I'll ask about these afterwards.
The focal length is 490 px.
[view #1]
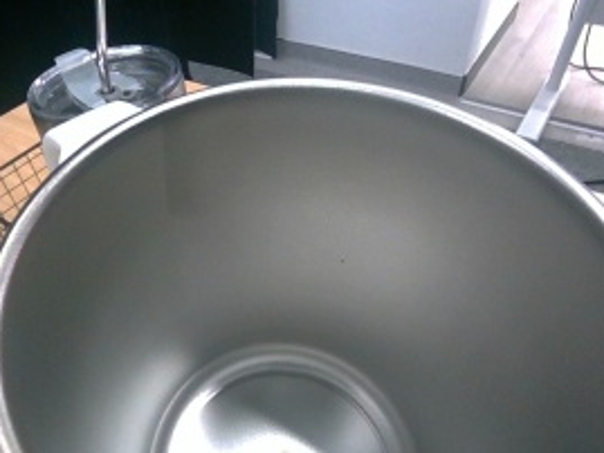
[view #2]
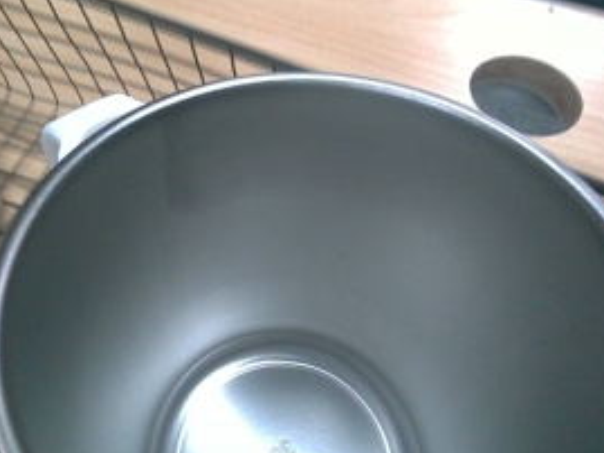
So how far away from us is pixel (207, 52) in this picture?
9.3 inches
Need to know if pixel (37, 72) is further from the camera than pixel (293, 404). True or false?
true
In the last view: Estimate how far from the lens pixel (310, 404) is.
4.5 inches
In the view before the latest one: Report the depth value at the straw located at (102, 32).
10.5 inches
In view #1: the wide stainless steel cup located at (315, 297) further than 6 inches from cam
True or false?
false
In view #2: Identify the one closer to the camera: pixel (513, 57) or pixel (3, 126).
pixel (3, 126)
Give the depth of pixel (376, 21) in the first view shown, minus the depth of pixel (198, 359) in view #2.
68.5 inches
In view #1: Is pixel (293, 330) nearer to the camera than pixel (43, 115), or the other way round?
pixel (293, 330)
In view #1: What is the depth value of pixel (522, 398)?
3.4 inches
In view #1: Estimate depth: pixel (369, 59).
76.0 inches
